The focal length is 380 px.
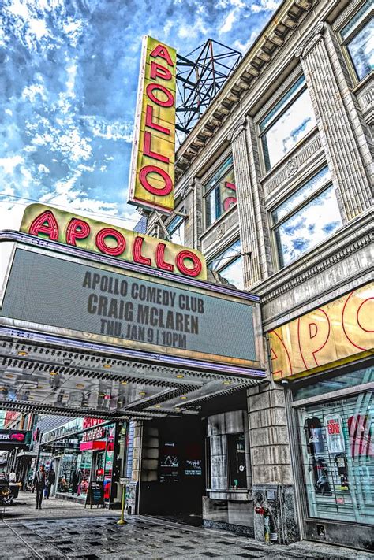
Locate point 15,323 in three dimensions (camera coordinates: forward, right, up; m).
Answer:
(8.73, -3.92, -0.99)

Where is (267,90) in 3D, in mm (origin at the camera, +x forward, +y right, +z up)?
(16797, 3522, 8363)

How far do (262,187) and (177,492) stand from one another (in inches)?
605

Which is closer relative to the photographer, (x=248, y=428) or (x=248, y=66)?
(x=248, y=428)

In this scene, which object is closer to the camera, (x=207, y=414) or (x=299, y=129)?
(x=299, y=129)

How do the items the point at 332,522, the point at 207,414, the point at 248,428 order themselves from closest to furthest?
the point at 332,522 < the point at 248,428 < the point at 207,414

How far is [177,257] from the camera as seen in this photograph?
41.9 ft

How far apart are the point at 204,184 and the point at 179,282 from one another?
11.5 metres

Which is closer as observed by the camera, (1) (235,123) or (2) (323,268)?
(2) (323,268)

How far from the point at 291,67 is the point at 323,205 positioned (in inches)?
276

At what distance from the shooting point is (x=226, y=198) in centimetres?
1927

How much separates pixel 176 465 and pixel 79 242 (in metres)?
13.8

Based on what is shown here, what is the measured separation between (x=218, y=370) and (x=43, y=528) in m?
8.54

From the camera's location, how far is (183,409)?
17.3m

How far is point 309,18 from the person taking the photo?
579 inches

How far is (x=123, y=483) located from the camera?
51.8ft

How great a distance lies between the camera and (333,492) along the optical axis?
1002cm

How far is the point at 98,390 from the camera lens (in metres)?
13.8

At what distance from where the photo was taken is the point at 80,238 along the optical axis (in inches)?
447

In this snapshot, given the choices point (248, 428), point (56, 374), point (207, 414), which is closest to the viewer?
point (56, 374)

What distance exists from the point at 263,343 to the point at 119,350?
5.20 m

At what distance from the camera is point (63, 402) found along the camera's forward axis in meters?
16.4

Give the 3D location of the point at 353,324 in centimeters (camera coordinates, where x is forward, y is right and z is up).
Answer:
(964, 419, -114)
